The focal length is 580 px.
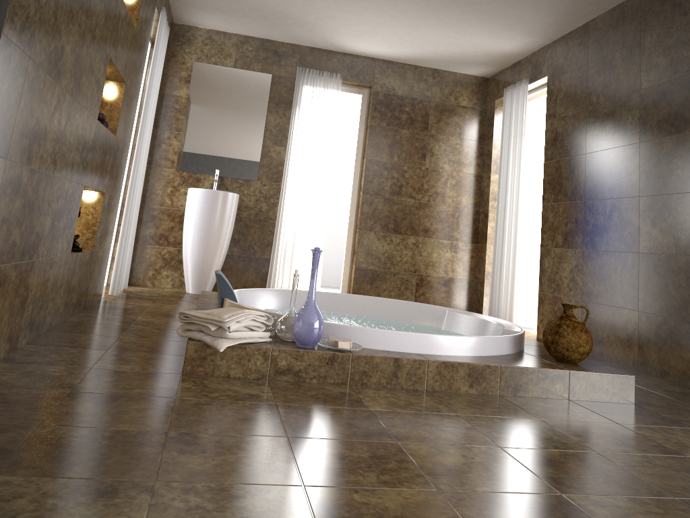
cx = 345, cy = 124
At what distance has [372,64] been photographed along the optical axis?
609 cm

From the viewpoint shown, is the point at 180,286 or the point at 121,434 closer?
the point at 121,434

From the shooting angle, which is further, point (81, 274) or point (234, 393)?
point (81, 274)

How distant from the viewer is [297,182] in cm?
566

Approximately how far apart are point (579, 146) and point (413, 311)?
5.89 feet

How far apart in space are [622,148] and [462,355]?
2109 mm

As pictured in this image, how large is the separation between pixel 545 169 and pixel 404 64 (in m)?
1.92

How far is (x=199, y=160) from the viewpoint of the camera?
5.54 metres

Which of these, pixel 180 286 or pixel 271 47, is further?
pixel 271 47

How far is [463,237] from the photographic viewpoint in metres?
5.96

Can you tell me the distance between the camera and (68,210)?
2832mm

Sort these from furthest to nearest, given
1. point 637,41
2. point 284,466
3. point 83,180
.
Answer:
1. point 637,41
2. point 83,180
3. point 284,466

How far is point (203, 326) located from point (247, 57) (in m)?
3.80

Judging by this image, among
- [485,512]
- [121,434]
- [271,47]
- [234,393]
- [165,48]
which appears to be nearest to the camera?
[485,512]

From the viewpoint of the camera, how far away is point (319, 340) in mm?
2511

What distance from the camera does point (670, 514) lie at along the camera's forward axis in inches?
56.3

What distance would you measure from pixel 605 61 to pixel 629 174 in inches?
35.9

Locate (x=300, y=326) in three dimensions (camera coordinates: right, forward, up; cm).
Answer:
(-18, 241, -83)

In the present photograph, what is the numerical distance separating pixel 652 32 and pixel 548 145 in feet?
4.48

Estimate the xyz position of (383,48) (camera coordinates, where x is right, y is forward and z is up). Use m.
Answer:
(0.38, 5.80, 0.76)

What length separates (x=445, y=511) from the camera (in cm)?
131

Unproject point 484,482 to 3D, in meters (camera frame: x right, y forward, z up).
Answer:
(0.36, 1.50, -0.92)

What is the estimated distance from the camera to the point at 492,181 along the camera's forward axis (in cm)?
592
